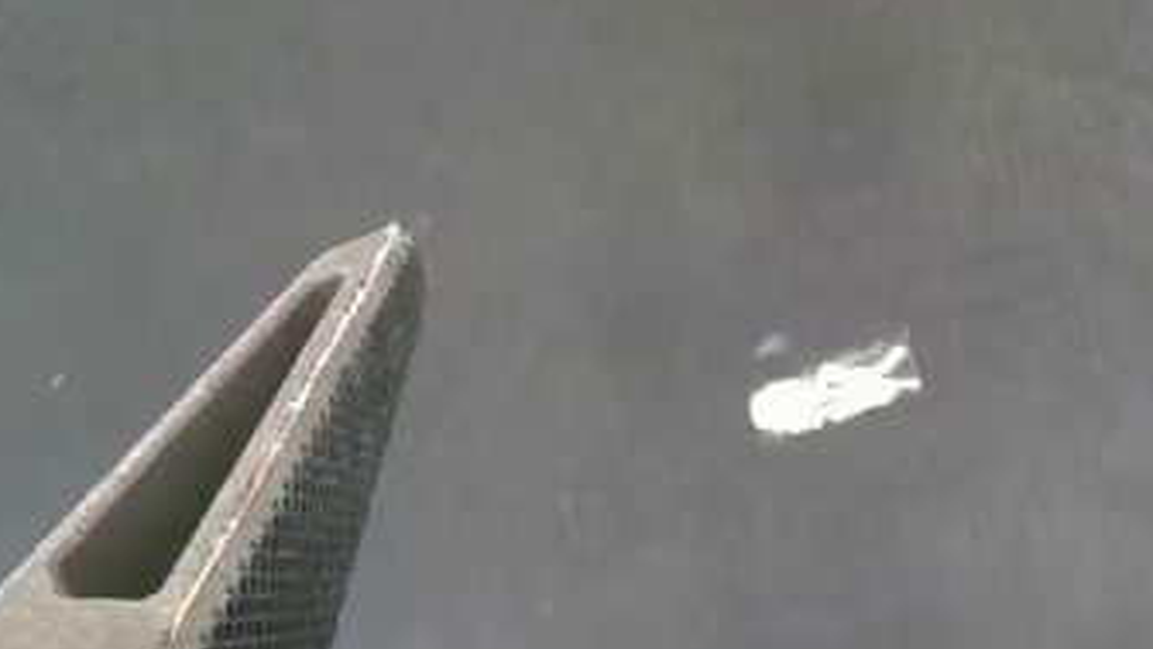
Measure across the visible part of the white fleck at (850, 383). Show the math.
Actual size ≈ 6.0 cm
Endpoints: (753, 421), (914, 360)
Apparent size = √((914 − 753)² + (421 − 360)²) = 172 px
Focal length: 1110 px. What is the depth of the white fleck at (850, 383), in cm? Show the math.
Depth = focal length × actual size / apparent size = 1110 × 6.0 / 172 = 38.7 cm
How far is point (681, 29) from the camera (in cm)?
39.4
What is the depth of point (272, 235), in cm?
37.3
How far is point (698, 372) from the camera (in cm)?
37.7
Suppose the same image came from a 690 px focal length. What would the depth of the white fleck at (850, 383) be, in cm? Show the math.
Depth = focal length × actual size / apparent size = 690 × 6.0 / 172 = 24.1 cm
